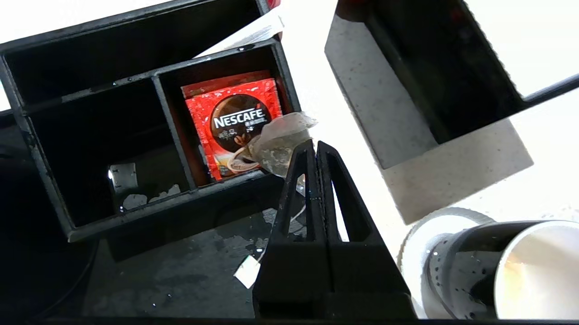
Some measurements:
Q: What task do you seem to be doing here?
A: I seem to be moving a small pale bag into or out of a compartment of a black box.
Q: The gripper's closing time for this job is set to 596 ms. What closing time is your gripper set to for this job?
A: 596 ms
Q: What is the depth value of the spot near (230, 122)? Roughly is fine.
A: Approximately 0.21 m.
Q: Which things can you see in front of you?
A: I can see a black divided box, red Nescafe packaging, a small greyish bag with a string and tag, a cup, and another dark open container.
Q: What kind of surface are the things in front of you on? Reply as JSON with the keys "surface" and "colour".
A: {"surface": "flat tabletop or counter", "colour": "white"}
